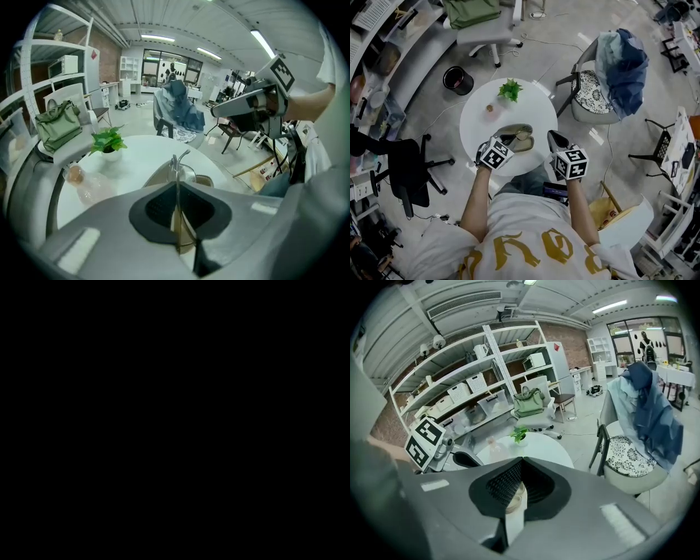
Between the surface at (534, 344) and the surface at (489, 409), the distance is 2.08 metres.
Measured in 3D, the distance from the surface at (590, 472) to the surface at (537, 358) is 1.79 metres.
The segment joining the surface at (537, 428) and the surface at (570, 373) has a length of 1.73 metres.
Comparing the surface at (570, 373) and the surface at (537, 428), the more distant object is the surface at (570, 373).
